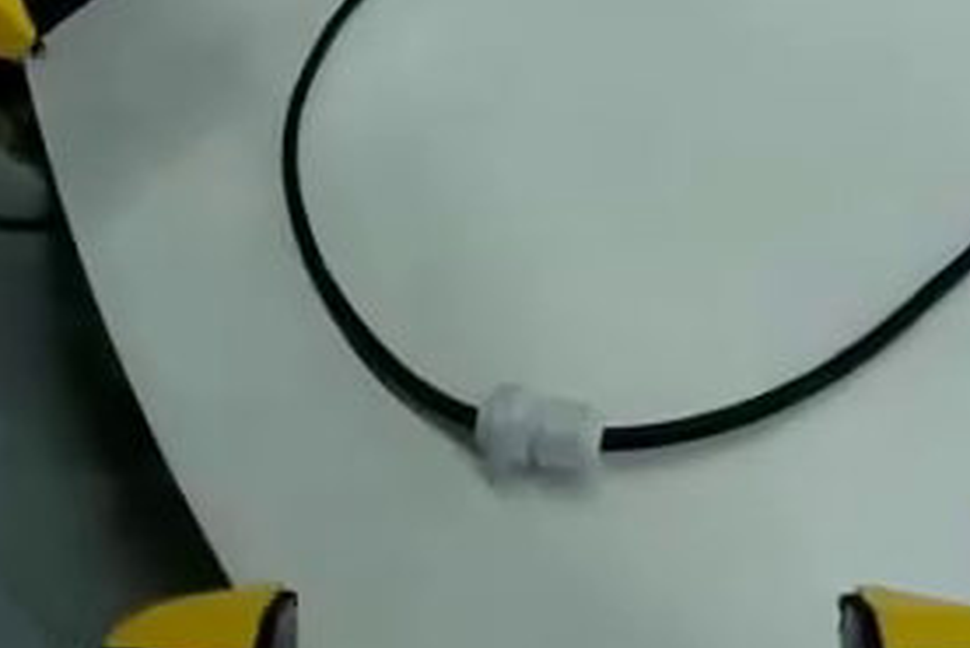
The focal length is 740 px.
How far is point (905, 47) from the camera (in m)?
0.276
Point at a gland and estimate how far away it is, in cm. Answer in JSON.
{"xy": [534, 443], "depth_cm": 19.5}
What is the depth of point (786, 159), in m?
0.249
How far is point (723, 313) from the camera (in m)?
0.217
